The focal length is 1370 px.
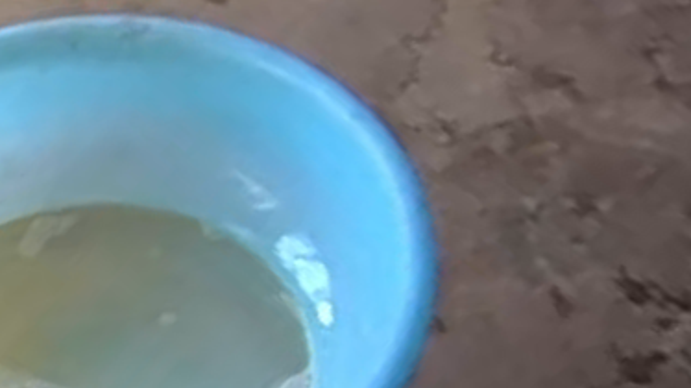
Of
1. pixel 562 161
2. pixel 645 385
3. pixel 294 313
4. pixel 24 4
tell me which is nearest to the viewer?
pixel 294 313

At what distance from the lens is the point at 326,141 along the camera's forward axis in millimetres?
745

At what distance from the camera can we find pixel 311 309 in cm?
75.5

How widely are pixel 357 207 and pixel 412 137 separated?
521 millimetres

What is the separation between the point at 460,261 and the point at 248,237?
1.259 feet

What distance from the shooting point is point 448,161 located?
3.997 feet

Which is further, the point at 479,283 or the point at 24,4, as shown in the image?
the point at 24,4

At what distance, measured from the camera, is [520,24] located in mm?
1367

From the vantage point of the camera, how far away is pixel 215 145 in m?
0.796

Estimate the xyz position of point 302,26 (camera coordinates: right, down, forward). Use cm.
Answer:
(-4.2, -16.0, 133.0)

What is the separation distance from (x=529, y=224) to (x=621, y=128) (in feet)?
0.498

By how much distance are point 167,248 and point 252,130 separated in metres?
0.086

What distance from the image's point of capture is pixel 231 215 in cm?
79.6

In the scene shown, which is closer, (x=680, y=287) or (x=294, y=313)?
(x=294, y=313)

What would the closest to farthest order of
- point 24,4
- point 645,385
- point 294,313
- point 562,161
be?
point 294,313 → point 645,385 → point 562,161 → point 24,4

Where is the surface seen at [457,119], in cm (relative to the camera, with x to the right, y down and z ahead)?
(10.0, -6.7, 126.9)

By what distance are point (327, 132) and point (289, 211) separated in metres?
0.052

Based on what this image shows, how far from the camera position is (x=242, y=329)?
75.5 cm

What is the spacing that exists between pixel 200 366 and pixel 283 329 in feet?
0.167

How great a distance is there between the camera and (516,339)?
1.099 metres

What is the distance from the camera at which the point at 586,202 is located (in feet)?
3.962

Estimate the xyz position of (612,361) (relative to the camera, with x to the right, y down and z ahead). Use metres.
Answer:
(0.207, 0.131, 1.091)
